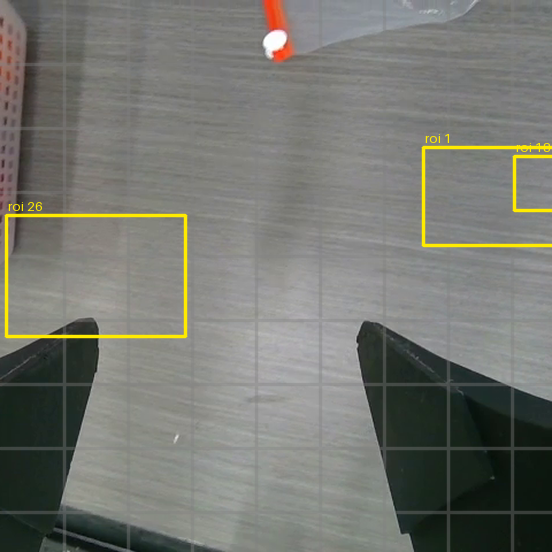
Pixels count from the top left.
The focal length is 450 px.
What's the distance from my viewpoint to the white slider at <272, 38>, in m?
It's about 0.292 m away.

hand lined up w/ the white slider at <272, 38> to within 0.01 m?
Nope

